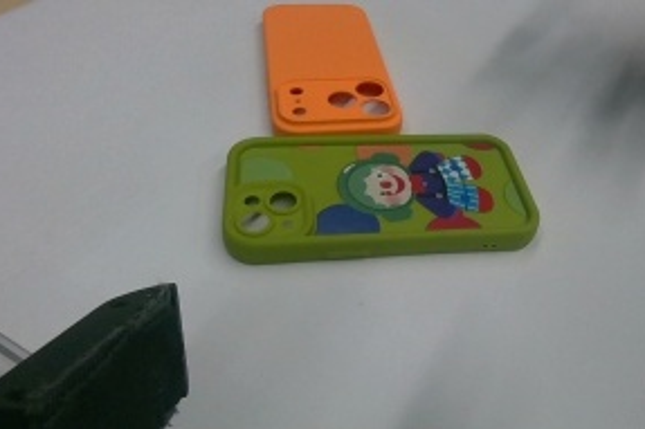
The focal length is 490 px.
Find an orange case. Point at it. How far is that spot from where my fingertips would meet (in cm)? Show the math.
Where the fingertips would meet: at (424, 297), depth ~ 11.2 cm
Orange case: at (326, 68), depth ~ 29.7 cm
Forward = object depth - fingertip depth = 29.7 - 11.2 = 18.5 cm
Right of the fingertips ~ -4.2 cm
Down from the fingertips ~ -12.9 cm
Total distance = sqrt(forward**2 + right**2 + down**2) = sqrt(18.5**2 + (-4.2)**2 + (-12.9)**2) = 22.9 cm
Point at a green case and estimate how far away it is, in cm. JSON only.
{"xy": [380, 201], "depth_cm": 22.5}
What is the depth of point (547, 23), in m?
0.383
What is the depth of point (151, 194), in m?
0.232
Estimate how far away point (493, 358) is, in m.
0.194
